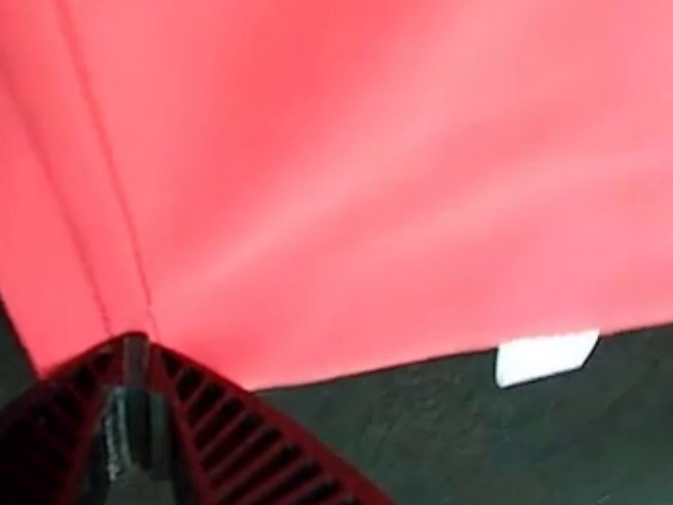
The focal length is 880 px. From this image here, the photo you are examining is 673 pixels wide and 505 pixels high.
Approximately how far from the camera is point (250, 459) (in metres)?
0.101

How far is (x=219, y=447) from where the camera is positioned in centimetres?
10.2

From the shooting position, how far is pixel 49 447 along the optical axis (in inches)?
3.90

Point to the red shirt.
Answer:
(399, 80)

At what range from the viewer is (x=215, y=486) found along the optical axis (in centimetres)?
9.6
